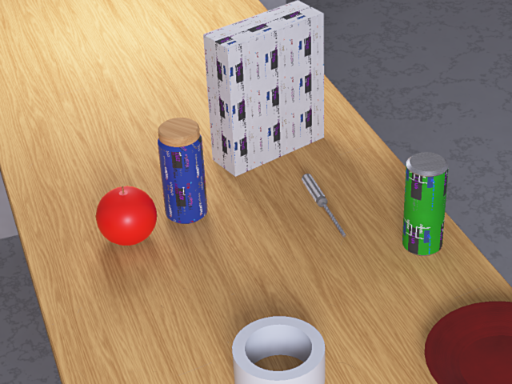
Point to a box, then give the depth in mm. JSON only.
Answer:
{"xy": [266, 86], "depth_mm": 1512}

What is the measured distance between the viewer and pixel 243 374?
1.163 m

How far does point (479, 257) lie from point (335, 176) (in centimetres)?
26.7

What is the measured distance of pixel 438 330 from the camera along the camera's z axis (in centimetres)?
124.1

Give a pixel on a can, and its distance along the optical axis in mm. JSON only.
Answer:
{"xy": [425, 203], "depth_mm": 1334}

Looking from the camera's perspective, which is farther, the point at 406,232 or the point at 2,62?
the point at 2,62

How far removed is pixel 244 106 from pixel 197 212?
17.1cm

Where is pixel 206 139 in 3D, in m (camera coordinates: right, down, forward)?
(-0.078, -0.082, 1.647)

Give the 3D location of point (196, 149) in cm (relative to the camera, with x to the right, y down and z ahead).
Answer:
(-7.9, -5.7, 140.2)

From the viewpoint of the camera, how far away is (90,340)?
50.36 inches

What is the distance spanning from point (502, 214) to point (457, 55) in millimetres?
856

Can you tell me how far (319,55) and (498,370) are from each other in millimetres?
563

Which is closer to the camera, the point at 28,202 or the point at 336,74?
the point at 28,202

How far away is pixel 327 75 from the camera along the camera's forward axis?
10.720ft

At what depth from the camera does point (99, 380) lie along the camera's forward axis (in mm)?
1223

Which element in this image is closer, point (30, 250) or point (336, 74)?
point (30, 250)

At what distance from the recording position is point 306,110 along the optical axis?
158.5 cm

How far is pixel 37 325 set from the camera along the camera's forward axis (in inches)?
93.26

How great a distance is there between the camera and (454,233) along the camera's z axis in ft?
4.676
